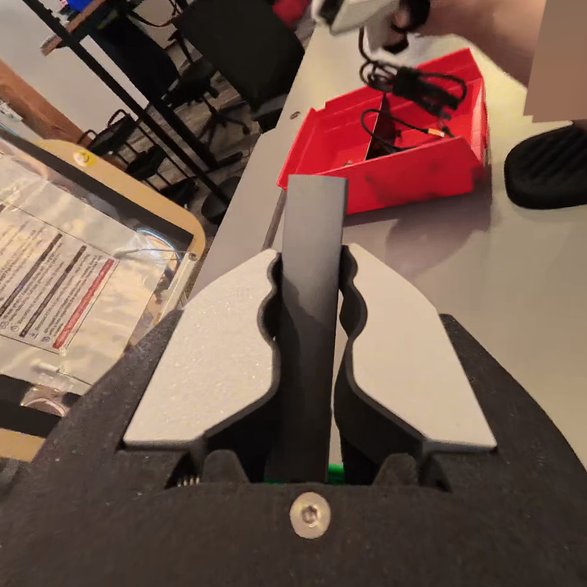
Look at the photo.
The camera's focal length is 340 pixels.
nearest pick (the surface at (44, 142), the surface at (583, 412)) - the surface at (583, 412)
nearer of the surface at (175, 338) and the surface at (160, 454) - the surface at (160, 454)
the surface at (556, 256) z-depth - 355 mm
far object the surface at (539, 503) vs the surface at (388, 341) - the surface at (388, 341)
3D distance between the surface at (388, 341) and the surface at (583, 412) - 309 mm
